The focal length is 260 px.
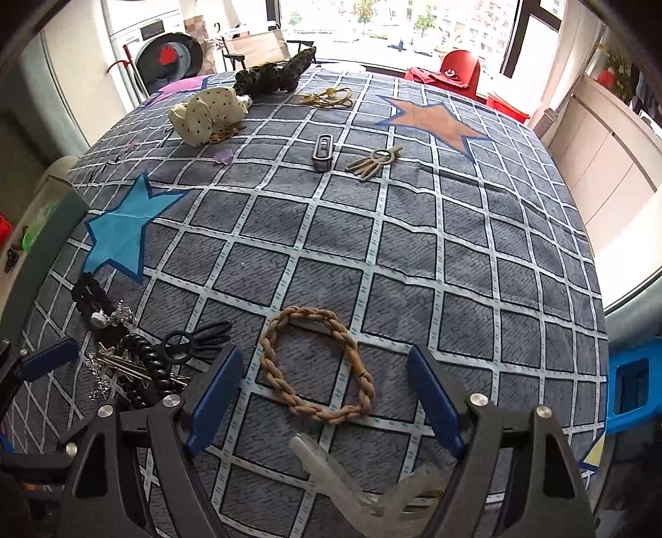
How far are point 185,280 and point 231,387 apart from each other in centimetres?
7.6

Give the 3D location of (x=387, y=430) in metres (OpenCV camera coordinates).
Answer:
(0.030, 0.070, 0.104)

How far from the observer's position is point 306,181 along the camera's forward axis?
0.579ft

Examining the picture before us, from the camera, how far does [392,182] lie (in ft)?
0.577

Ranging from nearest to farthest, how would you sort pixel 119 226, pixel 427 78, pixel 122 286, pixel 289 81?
1. pixel 122 286
2. pixel 119 226
3. pixel 289 81
4. pixel 427 78

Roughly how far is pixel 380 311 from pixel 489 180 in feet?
0.568

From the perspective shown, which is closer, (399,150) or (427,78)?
(399,150)

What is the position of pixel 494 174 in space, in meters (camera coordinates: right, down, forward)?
(0.168, -0.107, 0.192)

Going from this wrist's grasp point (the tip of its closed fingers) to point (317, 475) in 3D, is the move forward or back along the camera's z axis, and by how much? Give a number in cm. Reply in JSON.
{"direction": "back", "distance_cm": 4.0}

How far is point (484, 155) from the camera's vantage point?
0.206 metres

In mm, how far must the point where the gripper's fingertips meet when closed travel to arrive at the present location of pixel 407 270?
66

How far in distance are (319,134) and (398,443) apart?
243 mm

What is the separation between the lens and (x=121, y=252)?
15.1 centimetres

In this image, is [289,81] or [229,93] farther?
[289,81]

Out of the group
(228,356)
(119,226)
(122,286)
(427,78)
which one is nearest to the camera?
(228,356)

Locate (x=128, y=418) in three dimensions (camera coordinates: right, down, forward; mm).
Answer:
(-68, 47, 60)

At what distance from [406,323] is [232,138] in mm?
228

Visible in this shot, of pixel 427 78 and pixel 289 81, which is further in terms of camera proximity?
pixel 427 78

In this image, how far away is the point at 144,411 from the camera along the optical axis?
65 millimetres

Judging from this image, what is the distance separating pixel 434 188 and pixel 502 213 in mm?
63

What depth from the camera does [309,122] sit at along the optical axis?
0.220 metres

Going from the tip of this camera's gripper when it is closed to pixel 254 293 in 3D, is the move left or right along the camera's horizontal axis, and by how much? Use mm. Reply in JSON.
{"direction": "left", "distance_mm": 39}

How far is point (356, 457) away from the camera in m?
0.098

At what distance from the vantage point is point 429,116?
24.0 cm

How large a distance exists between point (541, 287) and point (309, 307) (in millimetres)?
168

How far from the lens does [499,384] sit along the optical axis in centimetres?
11.0

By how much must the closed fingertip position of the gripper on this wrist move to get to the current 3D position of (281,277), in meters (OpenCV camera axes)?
(-0.024, -0.040, 0.012)
